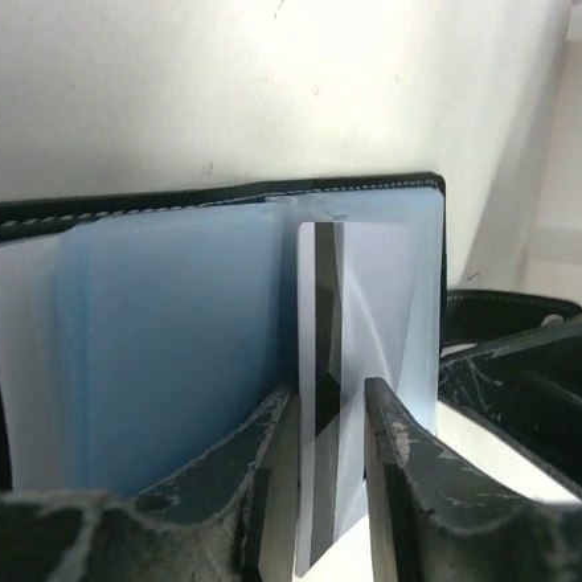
Q: How far in front of the end effector tip, along its axis, is the credit card seen at [318, 332]? Reply in plain English.
A: The axial distance from the jaws to the credit card seen at [318, 332] is 0.5 cm.
